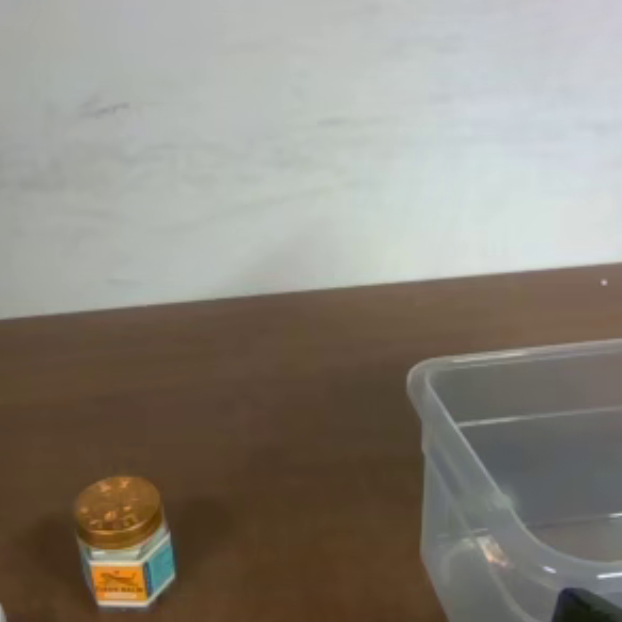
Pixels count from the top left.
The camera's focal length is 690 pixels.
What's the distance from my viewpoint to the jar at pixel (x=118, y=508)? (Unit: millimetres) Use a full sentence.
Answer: Along the camera's viewing axis, the jar at pixel (x=118, y=508) is 299 mm out.
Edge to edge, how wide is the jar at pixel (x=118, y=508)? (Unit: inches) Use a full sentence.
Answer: Side to side, the width of the jar at pixel (x=118, y=508) is about 1.5 in.
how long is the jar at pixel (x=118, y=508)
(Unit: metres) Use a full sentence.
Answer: At its longest, the jar at pixel (x=118, y=508) measures roughly 0.059 m.
